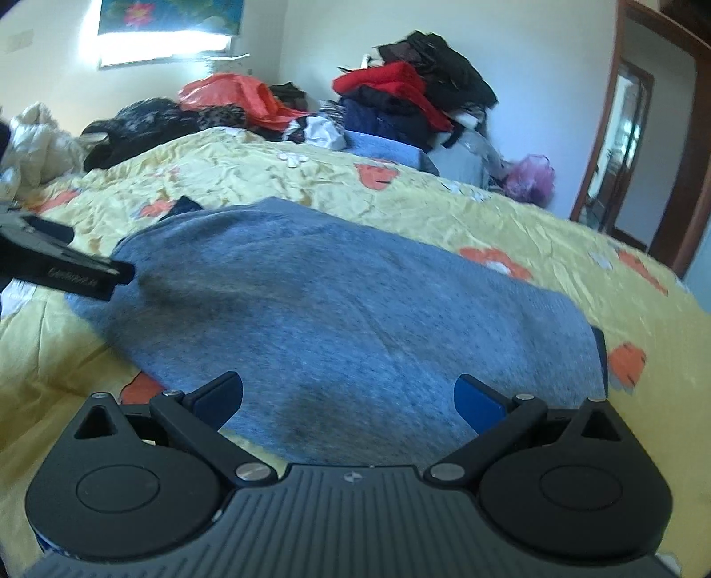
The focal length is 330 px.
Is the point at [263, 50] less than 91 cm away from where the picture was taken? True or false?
false
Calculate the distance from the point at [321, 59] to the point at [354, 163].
235.5 cm or so.
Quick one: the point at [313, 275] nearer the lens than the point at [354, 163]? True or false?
true
